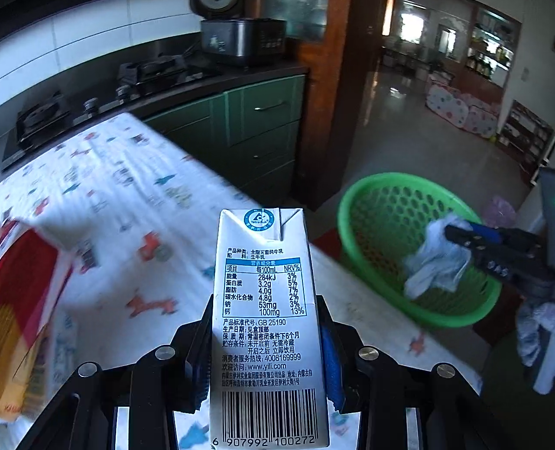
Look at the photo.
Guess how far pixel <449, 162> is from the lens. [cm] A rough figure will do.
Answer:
Its depth is about 208 centimeters.
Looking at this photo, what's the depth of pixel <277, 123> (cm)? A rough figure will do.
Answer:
Looks like 102 centimeters.
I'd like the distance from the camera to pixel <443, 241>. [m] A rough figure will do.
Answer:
It's 0.26 meters away.
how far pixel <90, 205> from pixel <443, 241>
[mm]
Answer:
Estimated: 442 millimeters.
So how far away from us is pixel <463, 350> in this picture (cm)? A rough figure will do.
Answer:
Somewhere near 91 centimeters.
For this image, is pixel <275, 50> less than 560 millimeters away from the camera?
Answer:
No.
